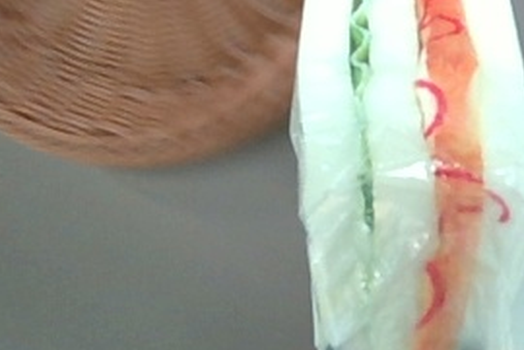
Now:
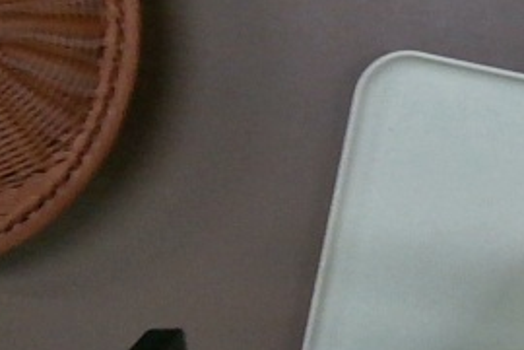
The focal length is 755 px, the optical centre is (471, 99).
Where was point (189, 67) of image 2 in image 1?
hidden
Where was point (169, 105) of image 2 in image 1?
hidden
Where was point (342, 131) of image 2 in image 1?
out of view
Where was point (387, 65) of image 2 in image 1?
out of view
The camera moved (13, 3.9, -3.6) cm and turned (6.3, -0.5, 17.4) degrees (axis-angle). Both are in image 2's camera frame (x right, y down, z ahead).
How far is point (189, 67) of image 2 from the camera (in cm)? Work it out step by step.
In image 1: hidden, so can't triangulate
Estimated depth ≈ 48.3 cm
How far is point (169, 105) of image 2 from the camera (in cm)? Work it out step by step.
In image 1: hidden, so can't triangulate
Estimated depth ≈ 48.3 cm
